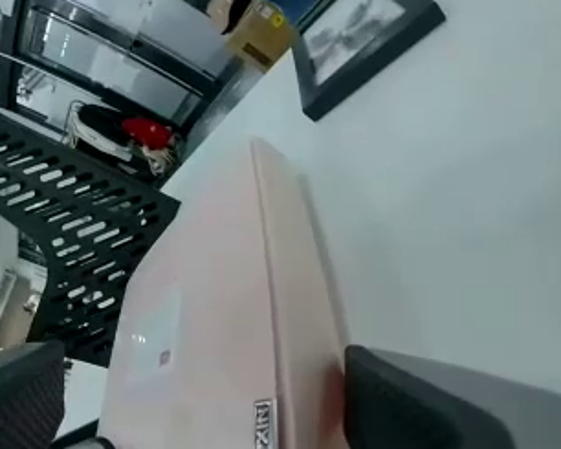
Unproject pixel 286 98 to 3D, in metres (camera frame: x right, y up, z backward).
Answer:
(0.010, 0.120, -0.257)

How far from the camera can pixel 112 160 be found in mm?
3194

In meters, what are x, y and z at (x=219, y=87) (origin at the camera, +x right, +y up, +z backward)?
(-0.655, 1.620, -2.998)

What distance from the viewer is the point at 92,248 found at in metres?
0.292

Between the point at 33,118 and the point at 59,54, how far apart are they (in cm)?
121.4

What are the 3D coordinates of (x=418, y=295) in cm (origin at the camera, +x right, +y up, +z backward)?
(5.3, -2.6, -10.4)

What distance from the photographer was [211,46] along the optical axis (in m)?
2.607

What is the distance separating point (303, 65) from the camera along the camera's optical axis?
229 mm

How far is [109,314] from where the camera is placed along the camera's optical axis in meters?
0.306

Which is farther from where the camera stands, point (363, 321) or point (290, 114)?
point (290, 114)

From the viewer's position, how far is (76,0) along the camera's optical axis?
1.818 meters

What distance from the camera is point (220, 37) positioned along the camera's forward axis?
2.539 meters

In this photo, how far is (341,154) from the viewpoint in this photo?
0.168 m

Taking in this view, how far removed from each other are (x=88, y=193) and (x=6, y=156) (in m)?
0.117

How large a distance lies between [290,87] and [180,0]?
2920 mm

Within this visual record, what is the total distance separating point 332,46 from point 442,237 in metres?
0.175

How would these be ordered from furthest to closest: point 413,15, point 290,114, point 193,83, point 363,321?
point 193,83 > point 290,114 > point 413,15 > point 363,321

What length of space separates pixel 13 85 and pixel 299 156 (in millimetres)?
4357

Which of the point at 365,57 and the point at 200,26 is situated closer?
the point at 365,57

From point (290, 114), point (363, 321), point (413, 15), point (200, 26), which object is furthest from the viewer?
point (200, 26)

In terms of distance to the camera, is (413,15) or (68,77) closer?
(413,15)

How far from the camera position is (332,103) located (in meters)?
0.190

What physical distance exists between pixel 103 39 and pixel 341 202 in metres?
3.433
